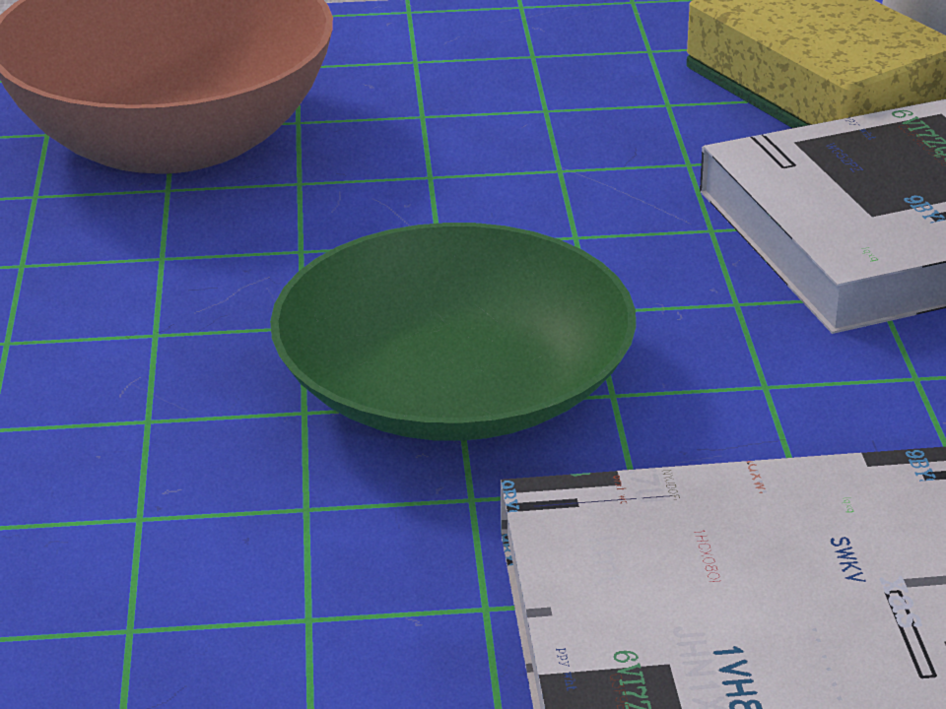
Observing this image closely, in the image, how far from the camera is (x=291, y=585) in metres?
0.671

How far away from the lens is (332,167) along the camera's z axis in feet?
2.960

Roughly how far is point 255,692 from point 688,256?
0.972 ft

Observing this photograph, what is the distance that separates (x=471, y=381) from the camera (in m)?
0.758

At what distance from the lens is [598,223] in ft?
2.822

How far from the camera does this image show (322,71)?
981 millimetres

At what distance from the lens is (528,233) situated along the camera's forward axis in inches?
31.35

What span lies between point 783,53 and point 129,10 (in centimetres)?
30.3

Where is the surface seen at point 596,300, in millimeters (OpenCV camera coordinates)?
(47, -20, 773)

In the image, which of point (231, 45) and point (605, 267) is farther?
point (231, 45)

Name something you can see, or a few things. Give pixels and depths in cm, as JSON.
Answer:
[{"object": "bowl", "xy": [161, 72], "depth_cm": 95.8}]

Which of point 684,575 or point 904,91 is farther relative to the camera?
point 904,91

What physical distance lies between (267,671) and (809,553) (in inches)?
6.82

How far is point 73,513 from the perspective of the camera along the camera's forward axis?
70.3 centimetres

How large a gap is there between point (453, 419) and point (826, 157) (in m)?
0.248

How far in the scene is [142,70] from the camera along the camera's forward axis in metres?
0.957

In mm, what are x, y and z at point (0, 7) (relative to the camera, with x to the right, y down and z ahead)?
(-634, -466, 2755)

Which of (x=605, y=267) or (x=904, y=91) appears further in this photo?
(x=904, y=91)
